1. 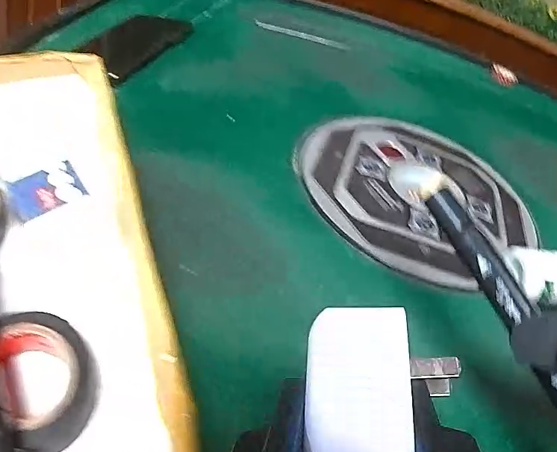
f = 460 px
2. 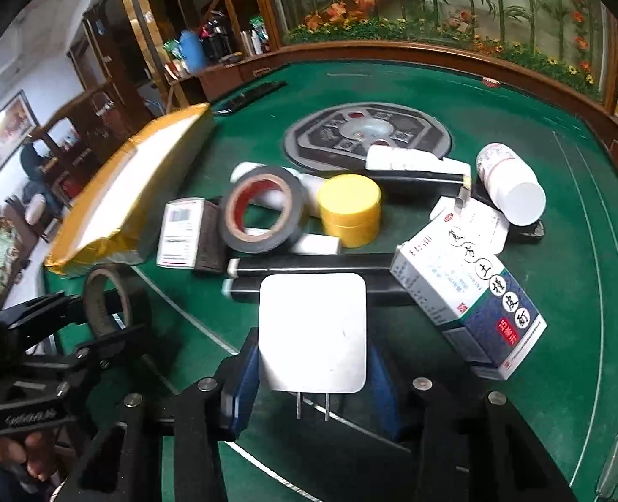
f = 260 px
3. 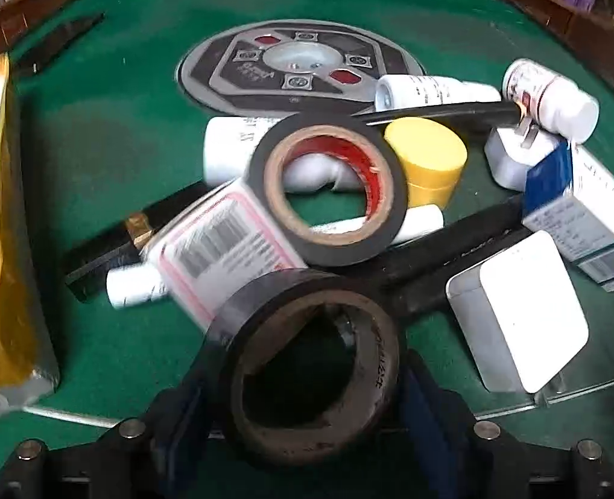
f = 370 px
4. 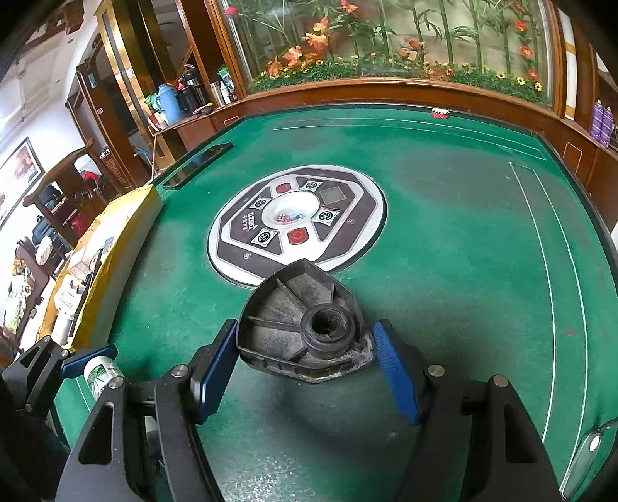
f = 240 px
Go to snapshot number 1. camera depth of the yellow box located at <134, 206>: 19 cm
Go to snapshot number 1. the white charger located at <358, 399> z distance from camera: 10 cm
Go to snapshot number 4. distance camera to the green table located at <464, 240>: 17 cm
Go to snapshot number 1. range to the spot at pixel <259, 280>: 23 cm
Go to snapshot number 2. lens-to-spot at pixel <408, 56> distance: 88 cm
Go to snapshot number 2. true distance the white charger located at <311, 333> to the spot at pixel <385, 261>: 6 cm
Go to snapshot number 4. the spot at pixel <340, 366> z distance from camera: 10 cm
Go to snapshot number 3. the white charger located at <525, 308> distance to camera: 11 cm
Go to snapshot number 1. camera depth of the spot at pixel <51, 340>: 17 cm
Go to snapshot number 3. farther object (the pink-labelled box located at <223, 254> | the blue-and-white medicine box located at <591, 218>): the blue-and-white medicine box
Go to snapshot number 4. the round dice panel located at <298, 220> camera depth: 23 cm
